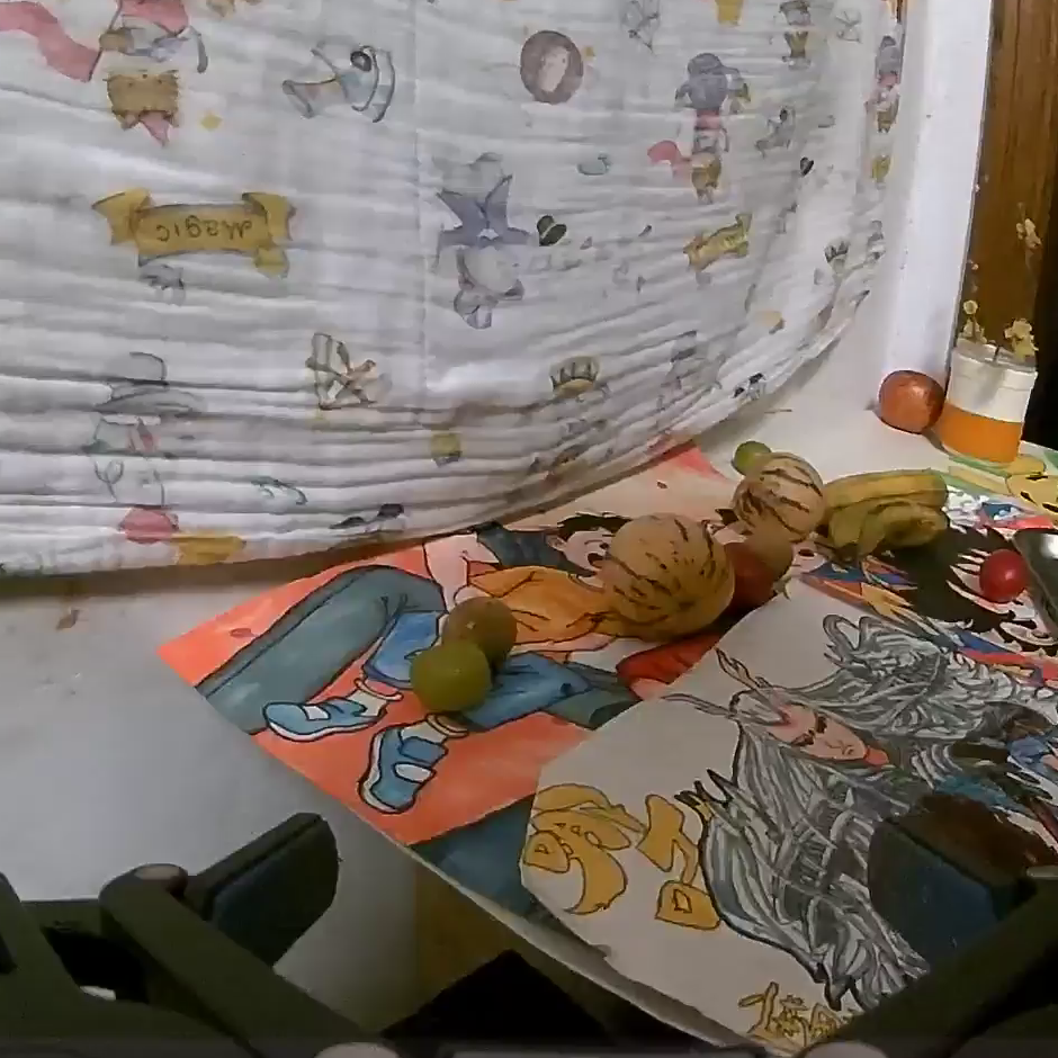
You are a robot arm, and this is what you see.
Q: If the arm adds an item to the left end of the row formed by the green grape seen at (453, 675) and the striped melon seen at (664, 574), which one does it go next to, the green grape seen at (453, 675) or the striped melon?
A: the green grape
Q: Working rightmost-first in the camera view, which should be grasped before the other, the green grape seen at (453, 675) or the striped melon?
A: the striped melon
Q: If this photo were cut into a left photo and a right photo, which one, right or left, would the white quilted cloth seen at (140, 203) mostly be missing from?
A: right
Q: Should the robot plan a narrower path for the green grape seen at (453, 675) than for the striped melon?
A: yes
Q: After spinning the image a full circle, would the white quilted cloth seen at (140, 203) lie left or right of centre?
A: left
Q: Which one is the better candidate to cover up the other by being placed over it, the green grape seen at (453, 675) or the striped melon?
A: the striped melon
